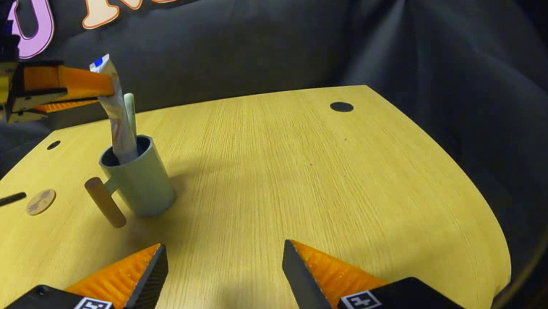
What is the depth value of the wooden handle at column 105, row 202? 8.5 in
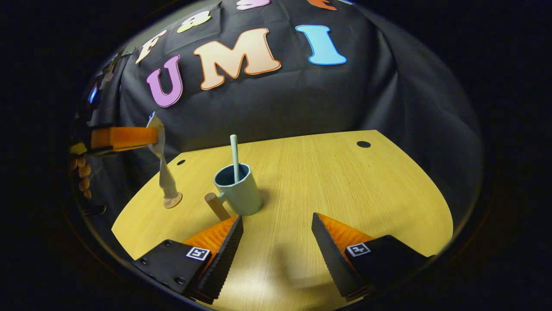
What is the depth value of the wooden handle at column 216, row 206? 8.4 in
